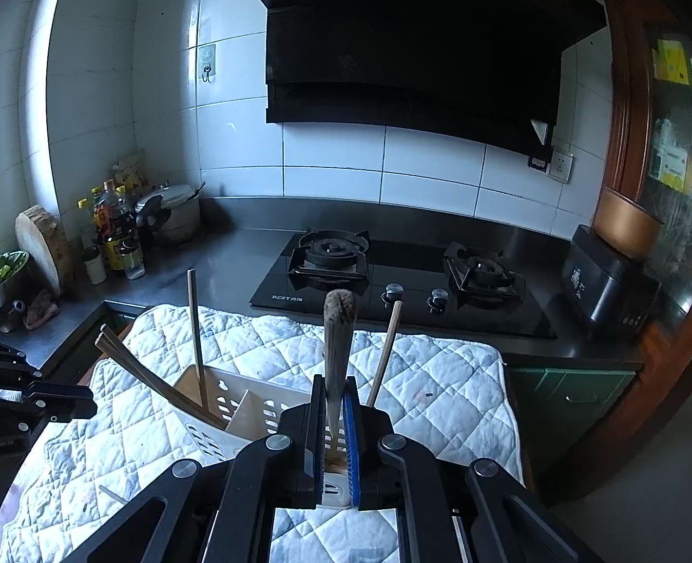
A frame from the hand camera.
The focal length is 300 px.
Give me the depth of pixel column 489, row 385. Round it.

about 0.45 m

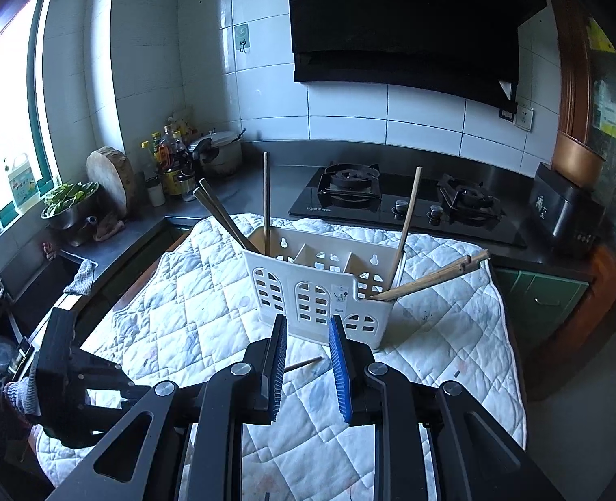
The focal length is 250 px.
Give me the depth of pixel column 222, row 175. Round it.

about 1.01 m

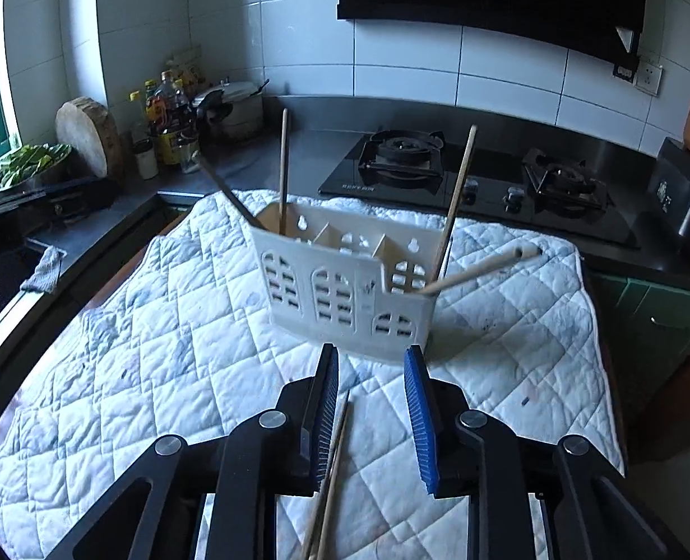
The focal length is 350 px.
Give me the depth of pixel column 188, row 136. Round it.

about 0.82 m

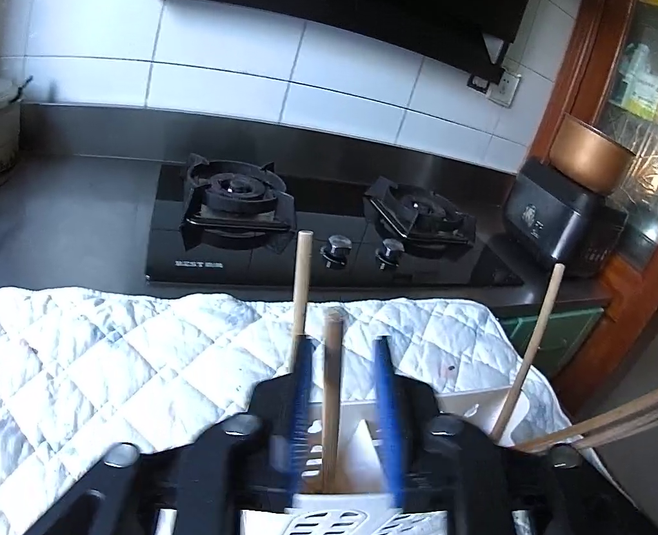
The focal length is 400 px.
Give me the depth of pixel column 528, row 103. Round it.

about 1.10 m

